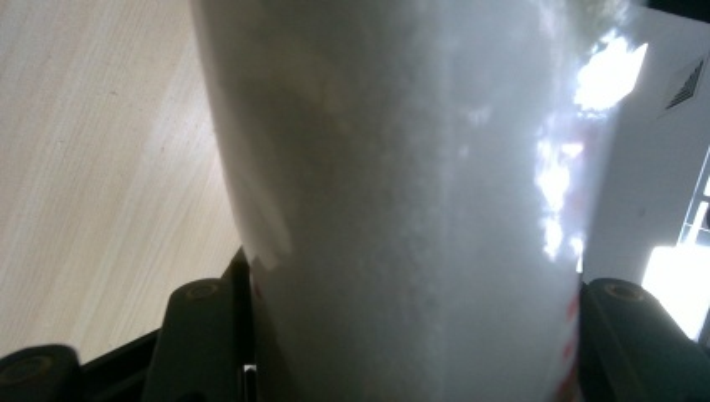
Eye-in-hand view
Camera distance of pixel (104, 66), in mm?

172 mm

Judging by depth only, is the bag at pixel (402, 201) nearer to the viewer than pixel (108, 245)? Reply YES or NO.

YES

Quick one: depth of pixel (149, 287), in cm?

26.6 cm

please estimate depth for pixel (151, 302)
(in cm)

27.4 cm

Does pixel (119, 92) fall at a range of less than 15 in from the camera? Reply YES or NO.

YES

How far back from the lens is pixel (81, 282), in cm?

20.3 cm

